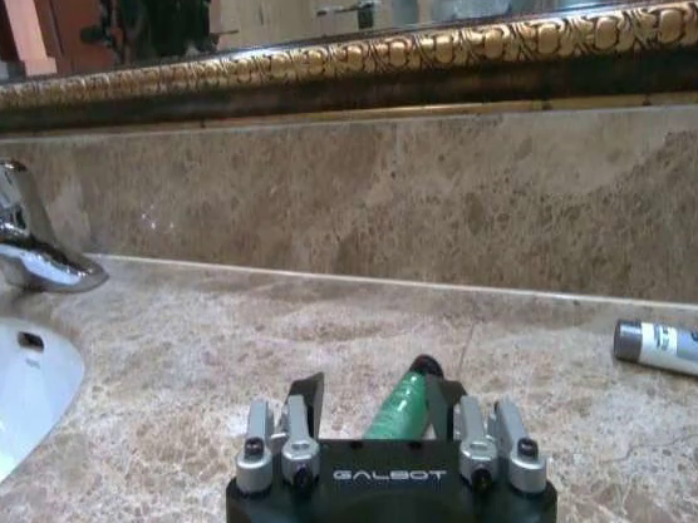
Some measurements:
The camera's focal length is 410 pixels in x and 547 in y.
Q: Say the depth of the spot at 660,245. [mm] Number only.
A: 326
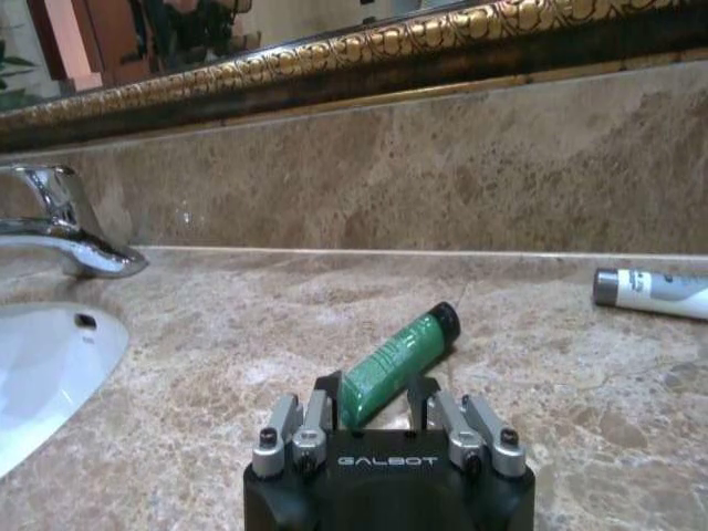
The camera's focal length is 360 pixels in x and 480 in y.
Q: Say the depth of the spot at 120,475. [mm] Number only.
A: 219
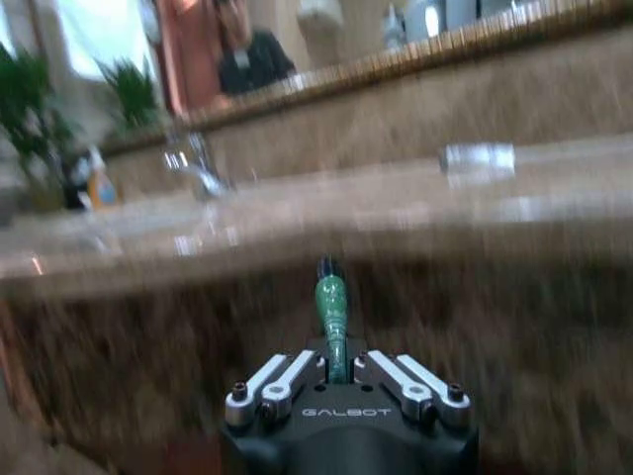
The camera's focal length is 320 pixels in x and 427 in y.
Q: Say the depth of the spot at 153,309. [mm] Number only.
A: 387
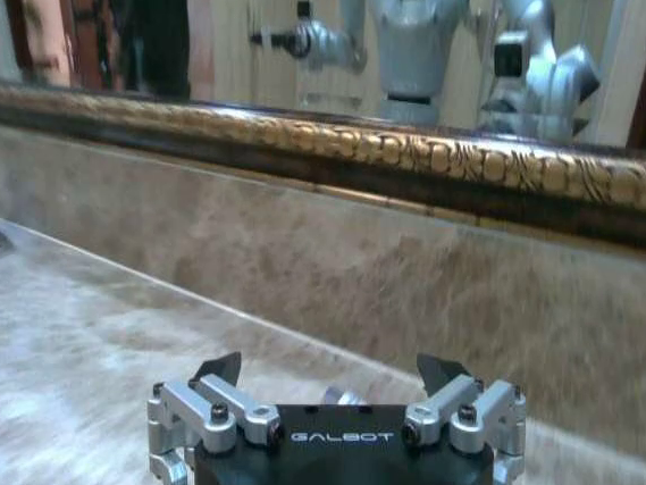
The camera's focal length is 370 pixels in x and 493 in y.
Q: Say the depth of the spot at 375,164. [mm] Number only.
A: 313
